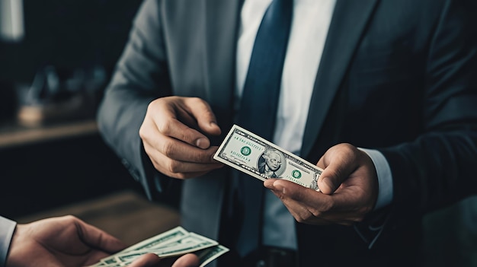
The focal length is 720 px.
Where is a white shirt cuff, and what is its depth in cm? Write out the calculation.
Pixel: (382, 177)
Endpoints: (376, 150), (387, 205)
Span in pixels = √((387 − 376)² + (205 − 150)²) = 56 px
True span ≈ 7.4 cm
Depth = focal length × true span ÷ span in pixels = 720 × 7.4 ÷ 56 = 95.1 cm
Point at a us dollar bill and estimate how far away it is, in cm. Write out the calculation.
Pixel: (265, 159)
Endpoints: (222, 143), (318, 178)
Span in pixels = √((318 − 222)² + (178 − 143)²) = 102 px
True span ≈ 13.6 cm
Depth = focal length × true span ÷ span in pixels = 720 × 13.6 ÷ 102 = 96.0 cm
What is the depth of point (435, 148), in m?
1.002
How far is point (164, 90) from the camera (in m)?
1.243
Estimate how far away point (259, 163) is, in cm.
95.1
